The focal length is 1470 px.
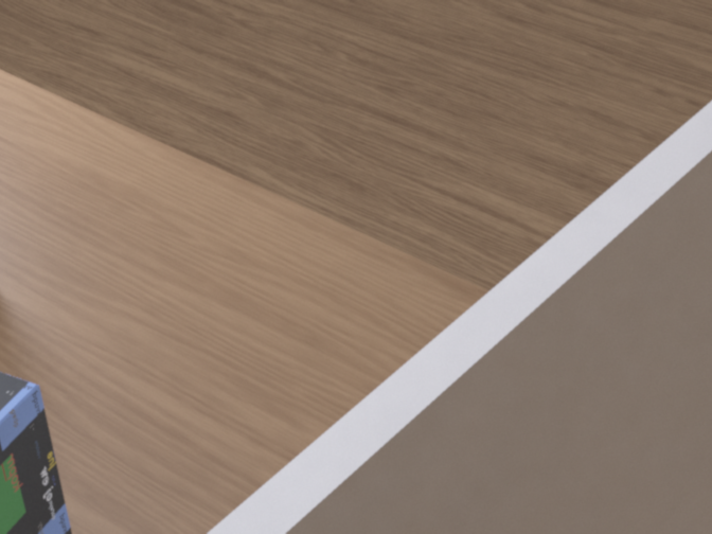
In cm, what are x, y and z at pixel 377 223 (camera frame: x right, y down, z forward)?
(3.3, -6.8, 226.4)

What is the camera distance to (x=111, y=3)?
287.9 cm

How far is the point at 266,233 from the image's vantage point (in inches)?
37.27

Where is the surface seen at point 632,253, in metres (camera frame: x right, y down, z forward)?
(0.114, -0.005, 0.613)

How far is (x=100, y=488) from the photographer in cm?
77.1

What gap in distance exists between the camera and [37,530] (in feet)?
1.937

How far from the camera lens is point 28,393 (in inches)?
22.07

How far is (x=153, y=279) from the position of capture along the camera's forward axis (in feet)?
2.994

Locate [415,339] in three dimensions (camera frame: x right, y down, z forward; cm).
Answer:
(3.5, 4.2, 85.8)

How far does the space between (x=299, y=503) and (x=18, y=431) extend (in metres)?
0.135

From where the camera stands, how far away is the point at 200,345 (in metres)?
0.860

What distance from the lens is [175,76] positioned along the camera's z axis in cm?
264.3

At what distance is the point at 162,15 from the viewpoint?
283.2 cm

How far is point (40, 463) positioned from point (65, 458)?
21.4 cm
